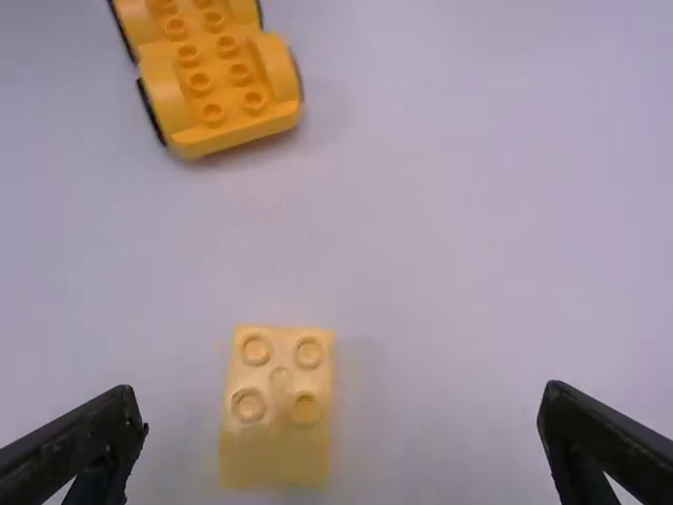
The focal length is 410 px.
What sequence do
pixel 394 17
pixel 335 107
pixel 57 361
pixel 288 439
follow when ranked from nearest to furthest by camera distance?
pixel 288 439
pixel 57 361
pixel 335 107
pixel 394 17

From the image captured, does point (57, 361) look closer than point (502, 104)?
Yes

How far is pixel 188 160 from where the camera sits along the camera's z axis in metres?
0.173

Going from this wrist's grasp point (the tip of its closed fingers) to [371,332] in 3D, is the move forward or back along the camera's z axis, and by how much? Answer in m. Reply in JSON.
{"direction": "forward", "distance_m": 0.056}

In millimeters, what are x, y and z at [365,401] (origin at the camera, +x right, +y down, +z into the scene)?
(9, 49, 141)

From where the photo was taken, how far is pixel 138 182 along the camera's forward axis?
0.166 m

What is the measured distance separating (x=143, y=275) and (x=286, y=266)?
0.172 feet

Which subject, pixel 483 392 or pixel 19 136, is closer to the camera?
pixel 483 392

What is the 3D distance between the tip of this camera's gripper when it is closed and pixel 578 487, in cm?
5.0

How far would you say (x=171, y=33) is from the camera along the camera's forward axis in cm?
16.6

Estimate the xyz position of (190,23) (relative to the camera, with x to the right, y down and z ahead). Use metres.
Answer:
(-0.062, -0.099, 0.173)

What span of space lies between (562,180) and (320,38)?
0.449ft

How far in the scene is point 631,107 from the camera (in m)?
0.210

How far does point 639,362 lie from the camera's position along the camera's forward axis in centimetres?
15.5

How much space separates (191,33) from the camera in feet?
0.562

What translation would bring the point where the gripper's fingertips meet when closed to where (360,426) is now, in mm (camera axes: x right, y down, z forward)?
(7, 22, 43)

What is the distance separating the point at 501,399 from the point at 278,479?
0.267ft

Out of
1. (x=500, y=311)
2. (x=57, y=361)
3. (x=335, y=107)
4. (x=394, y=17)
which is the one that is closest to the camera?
(x=57, y=361)

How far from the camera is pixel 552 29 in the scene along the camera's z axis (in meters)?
0.229

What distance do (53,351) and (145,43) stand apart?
0.407 ft

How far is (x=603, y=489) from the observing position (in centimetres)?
7.9

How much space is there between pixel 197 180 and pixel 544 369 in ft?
0.504

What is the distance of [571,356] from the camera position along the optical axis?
154 millimetres

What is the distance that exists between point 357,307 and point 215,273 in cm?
5.5

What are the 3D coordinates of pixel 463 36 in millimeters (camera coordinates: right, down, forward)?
(67, -119, 220)

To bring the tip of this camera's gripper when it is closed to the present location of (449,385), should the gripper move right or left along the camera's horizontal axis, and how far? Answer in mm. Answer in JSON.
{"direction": "right", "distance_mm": 39}

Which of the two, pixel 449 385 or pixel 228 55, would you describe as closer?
pixel 449 385
